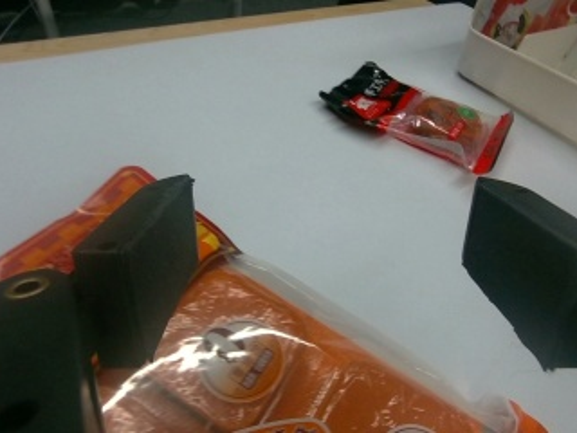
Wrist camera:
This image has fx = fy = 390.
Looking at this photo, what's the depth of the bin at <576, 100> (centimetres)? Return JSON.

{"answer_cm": 32.7}

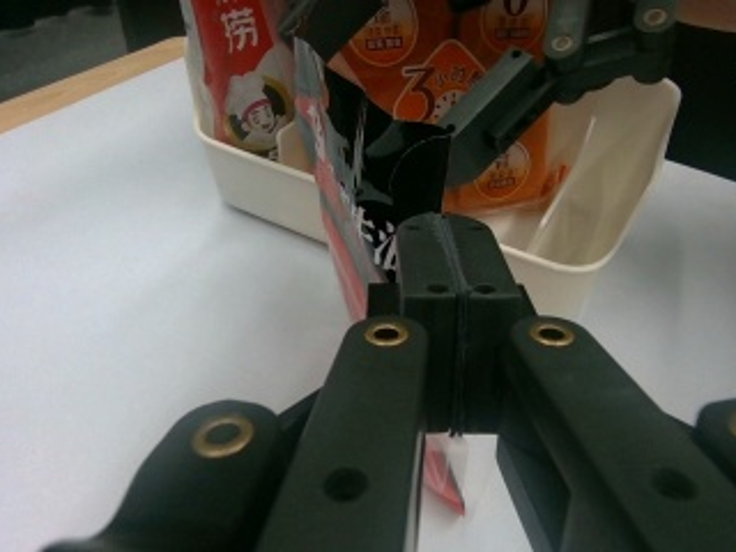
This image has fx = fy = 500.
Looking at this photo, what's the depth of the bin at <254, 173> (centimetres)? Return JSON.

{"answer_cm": 26.1}

